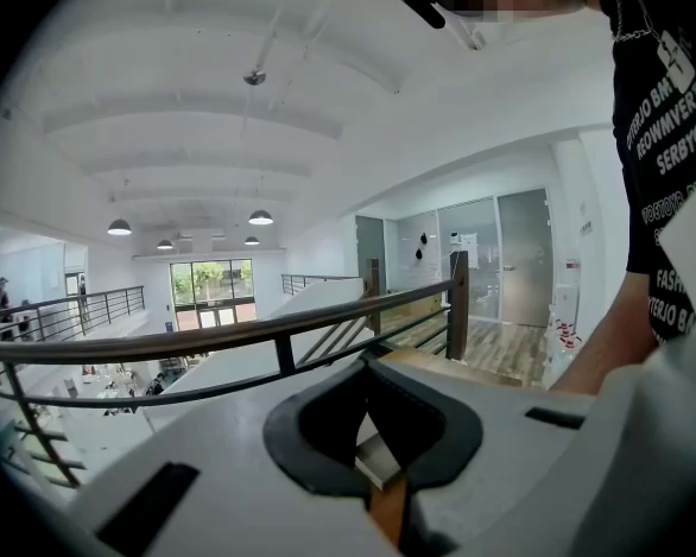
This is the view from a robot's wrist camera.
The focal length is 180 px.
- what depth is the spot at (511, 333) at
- approximately 230.6 cm
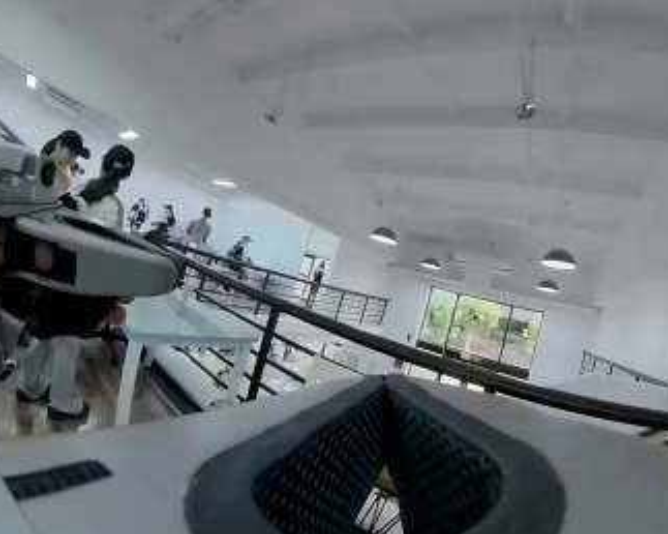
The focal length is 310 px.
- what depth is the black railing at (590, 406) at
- approximately 106.1 cm
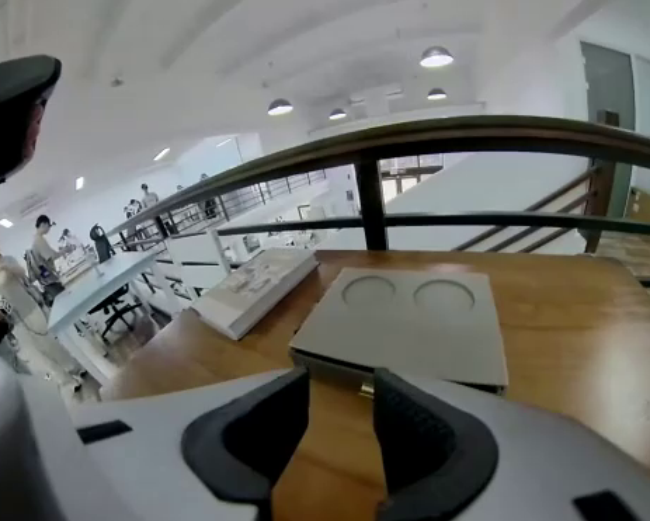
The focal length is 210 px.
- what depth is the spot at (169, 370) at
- approximately 32.4 cm
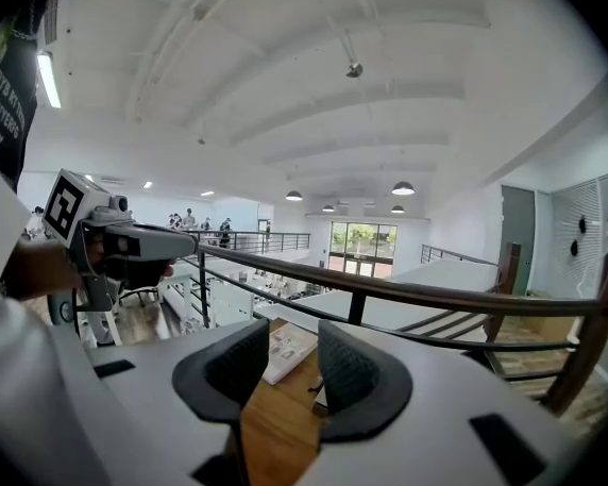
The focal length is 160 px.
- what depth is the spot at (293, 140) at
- approximately 428.5 cm
